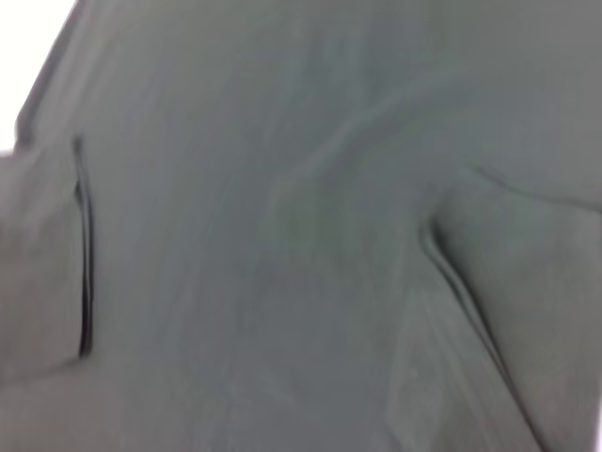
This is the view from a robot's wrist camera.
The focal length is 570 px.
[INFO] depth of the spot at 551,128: 30 centimeters
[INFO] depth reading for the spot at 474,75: 33 centimeters
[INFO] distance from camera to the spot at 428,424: 28 centimeters
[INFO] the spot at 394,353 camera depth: 30 centimeters
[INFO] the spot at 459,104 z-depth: 33 centimeters
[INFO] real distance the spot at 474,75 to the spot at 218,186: 18 centimeters
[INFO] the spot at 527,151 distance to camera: 30 centimeters
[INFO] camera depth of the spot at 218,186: 39 centimeters
